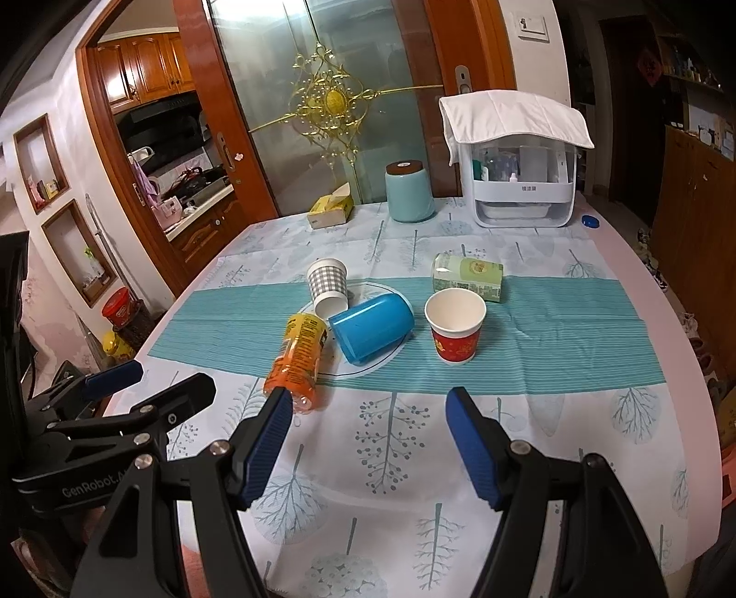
Determine the additional camera distance of the spot at pixel 393,454 over the spot at pixel 342,548.
Answer:
6.9 cm
Depth check: is the spot at pixel 419,551 in front of the spot at pixel 204,167 from the camera's point of view? Answer yes or no.
Answer:
Yes
So how far away from us is the spot at pixel 421,254 in this picture?
Answer:
53.5 cm
I'm trying to figure out if the spot at pixel 240,210 or the spot at pixel 153,299 is closer to the camera. Which?
Answer:
The spot at pixel 153,299
In the actual world, the spot at pixel 342,548 is how far from the spot at pixel 393,454?
Answer:
11.8 cm
